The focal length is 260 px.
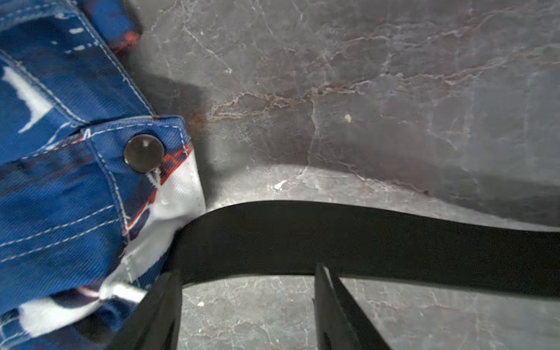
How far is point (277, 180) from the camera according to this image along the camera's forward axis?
0.14m

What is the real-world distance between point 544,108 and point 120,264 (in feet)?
0.66

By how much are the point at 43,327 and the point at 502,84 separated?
0.22 meters

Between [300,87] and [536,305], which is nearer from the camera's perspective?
[300,87]

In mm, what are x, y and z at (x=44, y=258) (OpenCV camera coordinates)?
(-96, 32, 97)

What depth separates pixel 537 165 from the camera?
0.468 ft

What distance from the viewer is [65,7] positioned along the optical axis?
9.3 cm

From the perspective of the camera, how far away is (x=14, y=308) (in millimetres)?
97

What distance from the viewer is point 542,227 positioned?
0.15m

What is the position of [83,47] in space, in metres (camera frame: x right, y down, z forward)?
(-0.088, -0.053, 0.101)

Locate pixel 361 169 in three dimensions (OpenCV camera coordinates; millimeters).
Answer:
(40, -3, 142)

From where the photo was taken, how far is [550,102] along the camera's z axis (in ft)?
0.44

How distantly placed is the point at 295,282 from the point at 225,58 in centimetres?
12.4

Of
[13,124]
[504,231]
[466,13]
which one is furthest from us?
[504,231]

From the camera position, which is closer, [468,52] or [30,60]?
[30,60]

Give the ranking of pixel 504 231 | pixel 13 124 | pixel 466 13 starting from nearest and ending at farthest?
pixel 13 124
pixel 466 13
pixel 504 231

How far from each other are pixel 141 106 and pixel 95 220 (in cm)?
5.2

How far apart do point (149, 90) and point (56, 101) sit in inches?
1.67

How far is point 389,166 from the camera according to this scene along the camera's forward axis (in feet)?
0.47

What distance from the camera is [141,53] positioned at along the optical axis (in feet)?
0.39

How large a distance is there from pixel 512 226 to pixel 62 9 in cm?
23.3

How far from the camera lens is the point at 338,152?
139 mm
